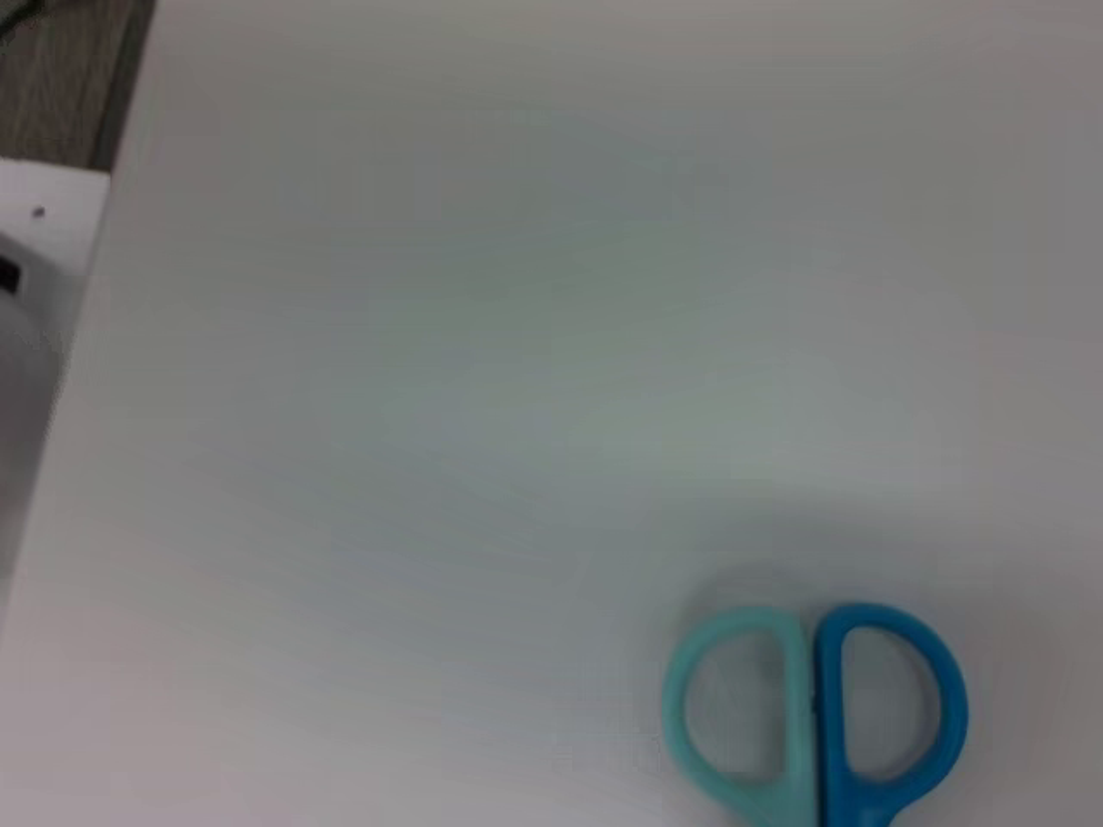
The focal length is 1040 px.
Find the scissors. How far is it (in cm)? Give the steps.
Location: (852, 800)
Edge pixels: (662, 715), (967, 715)
Apparent size = 967 - 662 = 305 px
True size ≈ 5.3 cm
Distance = focal length * true size / apparent size = 1040 * 5.3 / 305 = 18.1 cm
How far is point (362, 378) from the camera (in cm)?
20.4
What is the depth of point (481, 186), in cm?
20.9
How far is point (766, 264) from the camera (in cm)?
20.3
